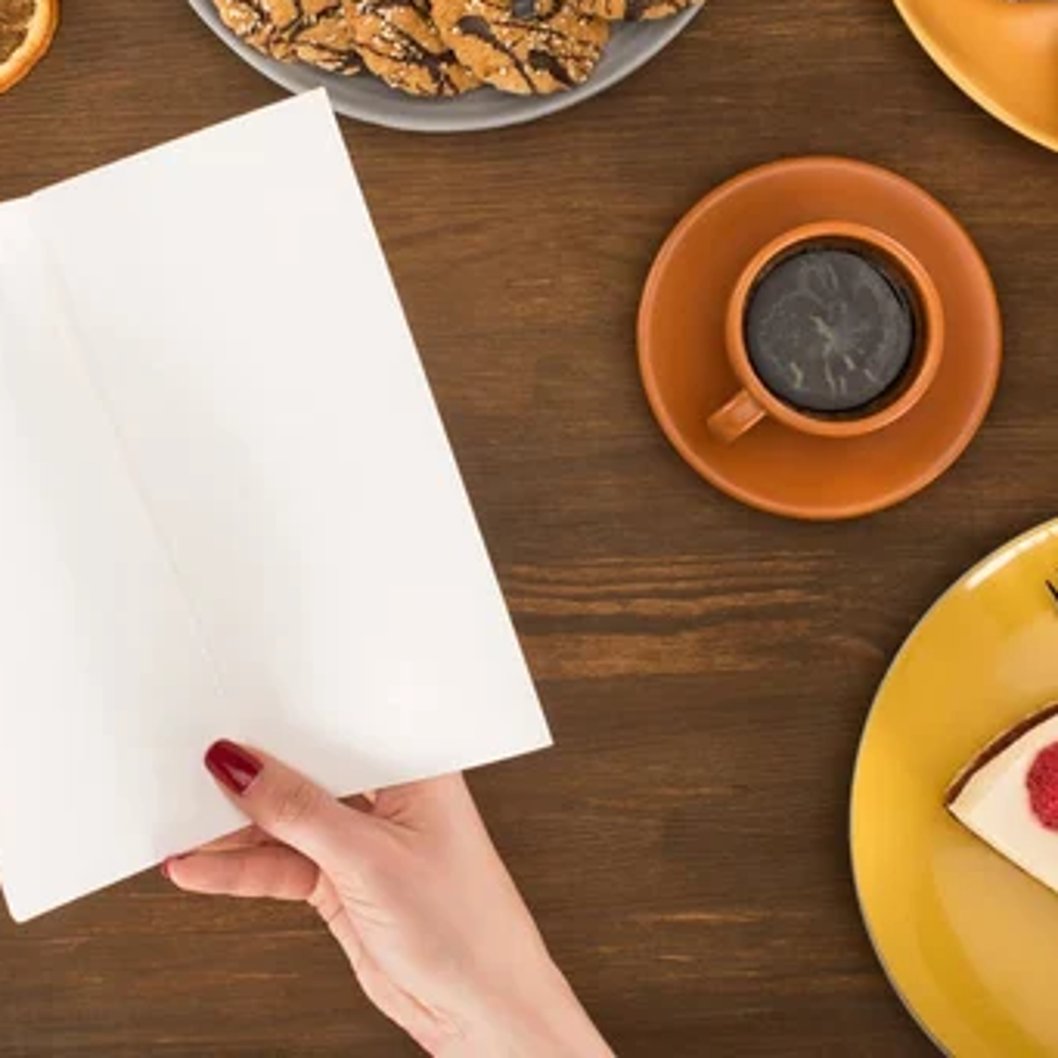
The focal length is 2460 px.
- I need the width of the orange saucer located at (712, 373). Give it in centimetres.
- Roughly 12.0 centimetres
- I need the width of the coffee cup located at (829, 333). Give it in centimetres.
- Roughly 7.1 centimetres
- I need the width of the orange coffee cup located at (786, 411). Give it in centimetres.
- Roughly 7.0 centimetres
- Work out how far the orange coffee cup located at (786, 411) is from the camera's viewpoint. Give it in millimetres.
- Roughly 780 millimetres
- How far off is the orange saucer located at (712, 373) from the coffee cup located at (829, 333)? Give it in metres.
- Roughly 0.043 metres
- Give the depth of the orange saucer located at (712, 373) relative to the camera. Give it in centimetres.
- Roughly 82.1 centimetres
